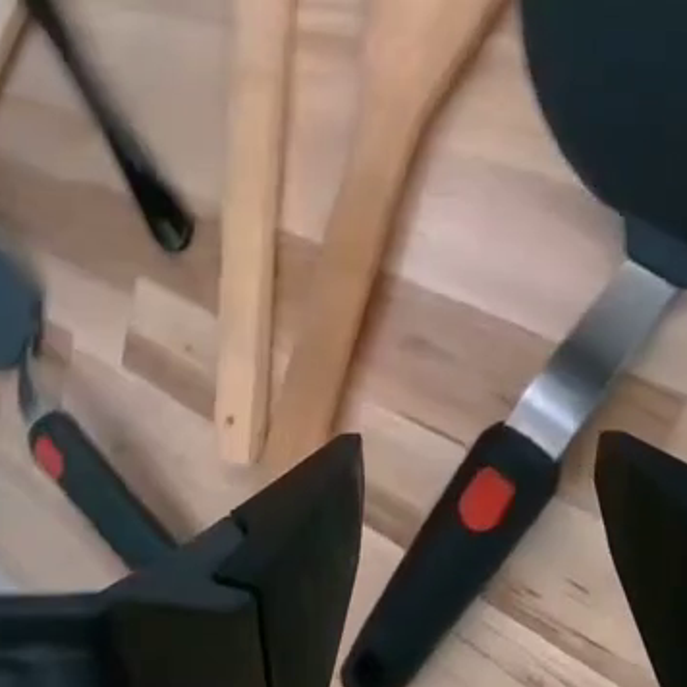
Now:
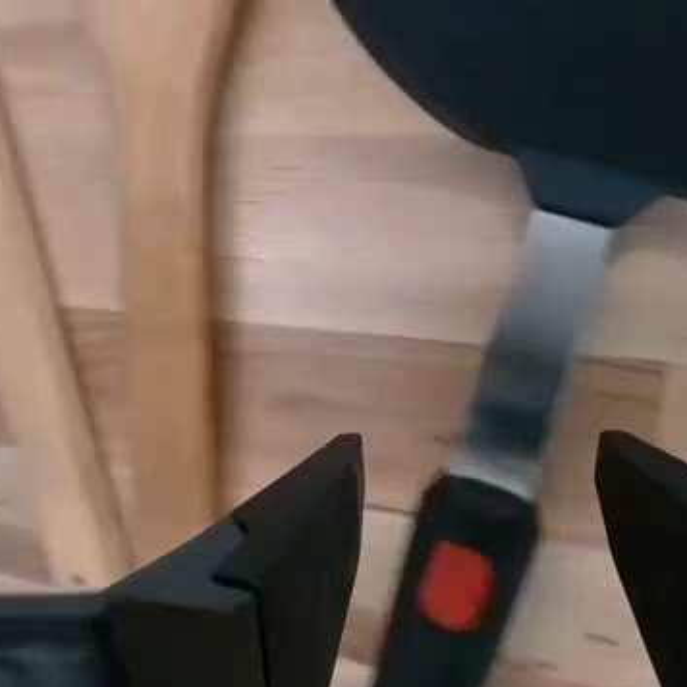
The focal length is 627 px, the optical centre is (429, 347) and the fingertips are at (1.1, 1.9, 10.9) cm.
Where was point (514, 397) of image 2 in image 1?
[567, 385]
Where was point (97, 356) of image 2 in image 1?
[293, 270]
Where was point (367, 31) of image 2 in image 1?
[547, 101]
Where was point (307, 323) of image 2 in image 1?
[444, 291]
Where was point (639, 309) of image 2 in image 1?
[681, 353]
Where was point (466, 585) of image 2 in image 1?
[492, 502]
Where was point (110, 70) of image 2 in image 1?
[368, 77]
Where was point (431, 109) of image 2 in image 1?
[575, 166]
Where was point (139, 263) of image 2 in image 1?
[344, 214]
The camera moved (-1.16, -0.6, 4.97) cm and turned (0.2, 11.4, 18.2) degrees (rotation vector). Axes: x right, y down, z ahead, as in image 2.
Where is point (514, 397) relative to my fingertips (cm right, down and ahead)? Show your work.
In image 1: (567, 385)
Lens distortion: small
Without the rotation = (567, 385) rotated by (-0.2, -11.4, -18.2) degrees = (447, 362)
Disparity in x = 447 - 514 = -67 px
Pixels from centre = 447 - 429 = 18 px
Depth = (focal length * move right - pixels from centre * move ahead) / disparity = (627 * (-1.16) - 18 * 4.97) / (-67) = (-727.32 - 89.46) / (-67) = -816.78 / (-67) = 12.2 cm
Right of the camera = (x - centre x) * depth / focal length = (514 - 429) * 12.2 / 627 = 1.7 cm
Down from the camera = (y - centre y) * depth / focal length = (397 - 347) * 12.2 / 627 = 1.0 cm
From the fingertips = (right, down, depth) - fingertips = (1.7, 1.0, 12.2) - (1.1, 1.9, 10.9) = (0.6, -0.9, 1.3) cm
Would the fingertips close on that exact spot? no
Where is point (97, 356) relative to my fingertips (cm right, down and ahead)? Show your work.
In image 1: (293, 270)
Lens distortion: small
Without the rotation = (293, 270) rotated by (-0.2, -11.4, -18.2) degrees = (138, 337)
Disparity in x = 138 - 97 = 41 px
Pixels from centre = 138 - 429 = -291 px
Depth = (focal length * move right - pixels from centre * move ahead) / disparity = (627 * (-1.16) - (-291) * 4.97) / 41 = (-727.32 - (-1446.27)) / 41 = 718.95 / 41 = 17.5 cm
Right of the camera = (x - centre x) * depth / focal length = (97 - 429) * 17.5 / 627 = -9.3 cm
Down from the camera = (y - centre y) * depth / focal length = (356 - 347) * 17.5 / 627 = 0.3 cm
From the fingertips = (right, down, depth) - fingertips = (-9.3, 0.3, 17.5) - (1.1, 1.9, 10.9) = (-10.4, -1.6, 6.6) cm
Would the fingertips close on that exact spot? no
